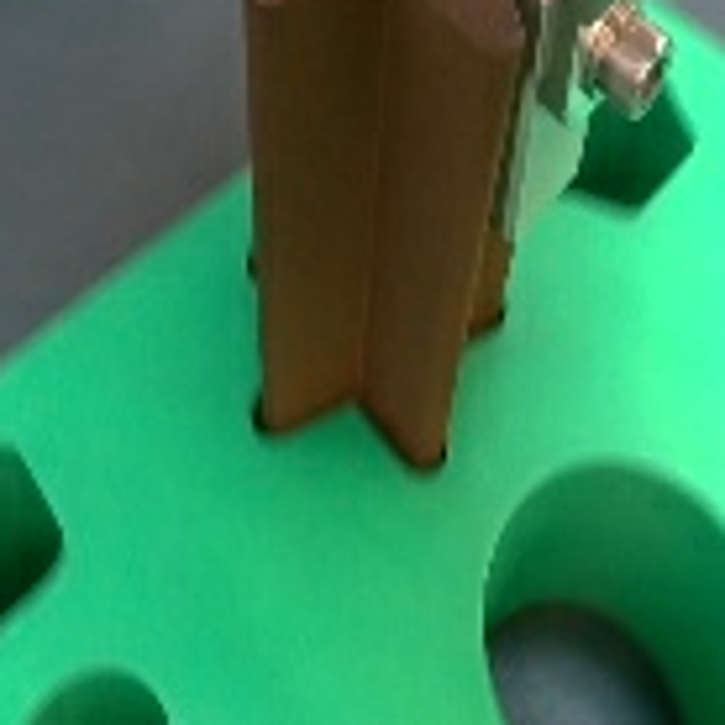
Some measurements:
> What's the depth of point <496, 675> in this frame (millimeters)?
187
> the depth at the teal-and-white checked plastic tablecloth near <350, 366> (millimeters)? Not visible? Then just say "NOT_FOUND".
NOT_FOUND
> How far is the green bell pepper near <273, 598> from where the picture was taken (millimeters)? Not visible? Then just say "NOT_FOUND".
NOT_FOUND
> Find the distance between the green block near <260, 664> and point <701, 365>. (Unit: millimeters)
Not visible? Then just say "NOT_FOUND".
95
